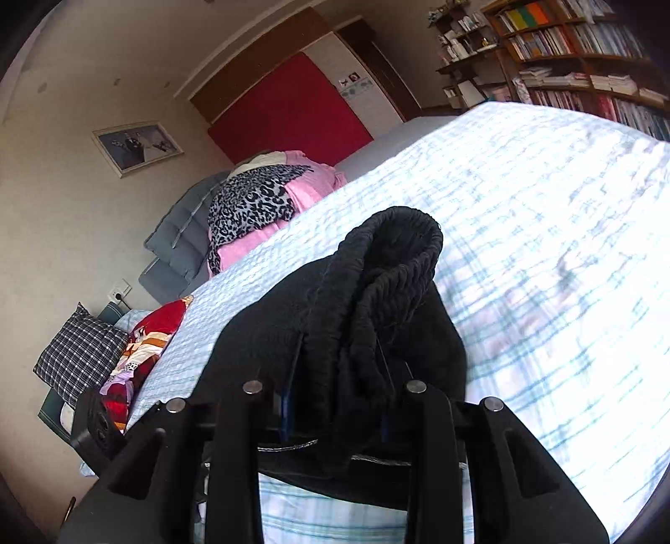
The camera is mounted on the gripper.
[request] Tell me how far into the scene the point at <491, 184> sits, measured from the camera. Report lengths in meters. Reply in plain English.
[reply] Along the camera's viewing axis, the point at <491, 184> is 0.331 m out.
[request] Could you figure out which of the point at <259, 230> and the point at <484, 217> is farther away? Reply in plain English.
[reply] Ranking the point at <259, 230> and the point at <484, 217> by depth, the farther comes out as the point at <259, 230>.
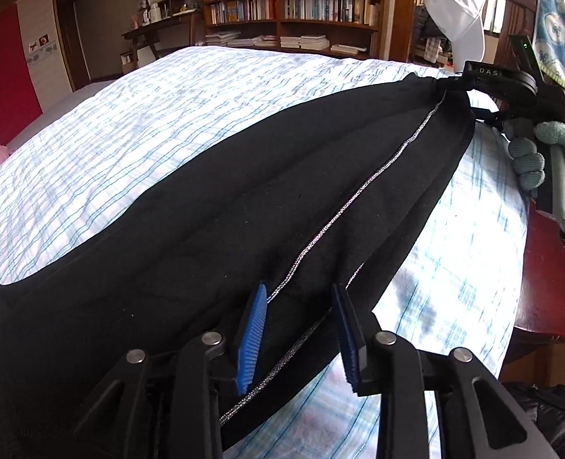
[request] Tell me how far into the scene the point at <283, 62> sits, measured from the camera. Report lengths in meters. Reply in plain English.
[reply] Along the camera's viewing axis, the point at <283, 62> is 0.479 m out.
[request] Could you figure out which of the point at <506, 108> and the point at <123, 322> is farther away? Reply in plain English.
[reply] Ranking the point at <506, 108> and the point at <123, 322> by depth, the farther comes out as the point at <506, 108>.
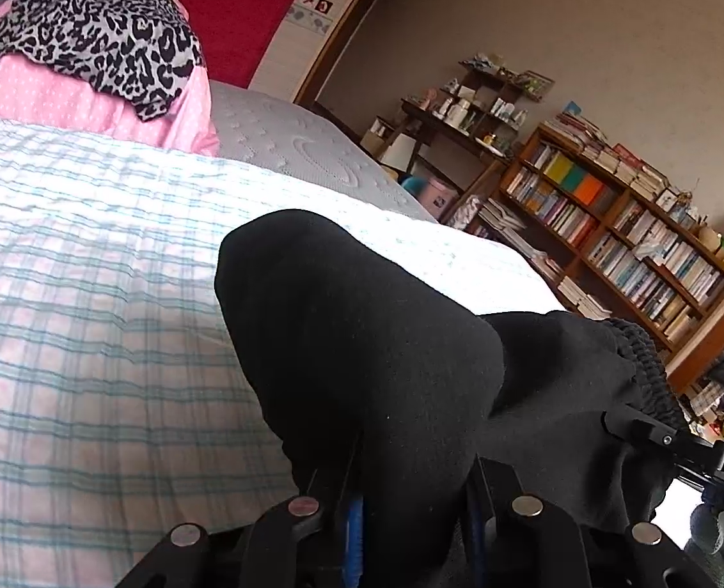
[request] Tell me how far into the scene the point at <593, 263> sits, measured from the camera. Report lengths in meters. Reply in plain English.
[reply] Along the camera's viewing axis, the point at <593, 263> is 2.107 m out.
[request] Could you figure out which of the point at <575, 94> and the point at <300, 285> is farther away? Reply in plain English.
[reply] Ranking the point at <575, 94> and the point at <300, 285> by depth, the farther comes out as the point at <575, 94>.
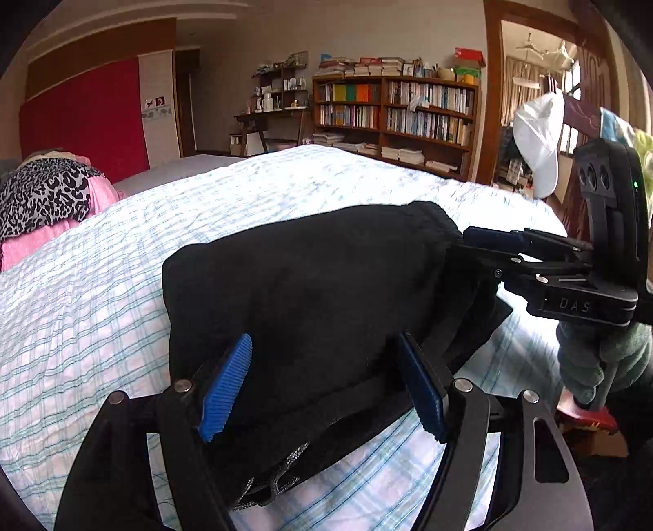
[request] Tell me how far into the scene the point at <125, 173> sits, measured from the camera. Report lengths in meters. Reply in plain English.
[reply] Along the camera's viewing axis, the point at <125, 173> is 2.365 m out.
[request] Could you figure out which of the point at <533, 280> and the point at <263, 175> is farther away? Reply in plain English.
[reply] Ranking the point at <533, 280> and the point at <263, 175> by depth, the farther comes out as the point at <263, 175>.
